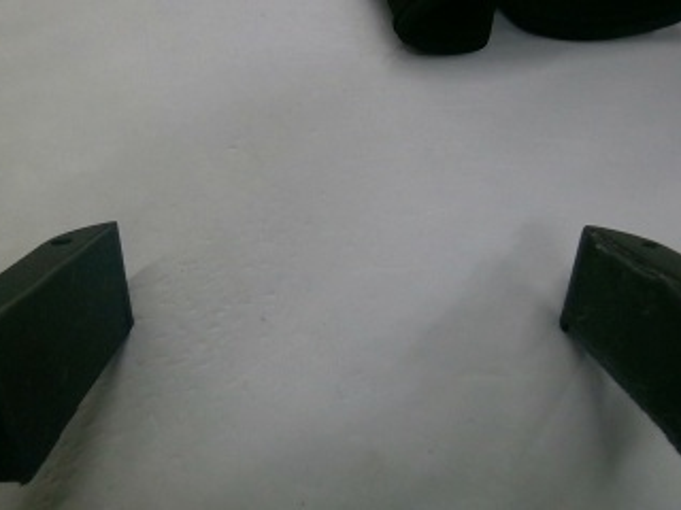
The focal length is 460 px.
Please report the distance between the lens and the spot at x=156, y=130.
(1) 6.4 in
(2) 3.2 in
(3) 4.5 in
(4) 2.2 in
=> (3)
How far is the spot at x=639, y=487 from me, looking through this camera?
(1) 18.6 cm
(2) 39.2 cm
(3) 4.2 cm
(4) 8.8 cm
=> (4)
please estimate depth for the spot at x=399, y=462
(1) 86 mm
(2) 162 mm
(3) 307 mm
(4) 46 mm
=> (1)
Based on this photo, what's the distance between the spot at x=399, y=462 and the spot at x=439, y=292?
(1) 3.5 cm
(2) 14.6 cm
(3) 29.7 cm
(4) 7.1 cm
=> (1)
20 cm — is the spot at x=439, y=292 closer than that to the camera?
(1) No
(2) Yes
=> (2)
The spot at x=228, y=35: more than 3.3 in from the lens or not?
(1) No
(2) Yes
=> (2)
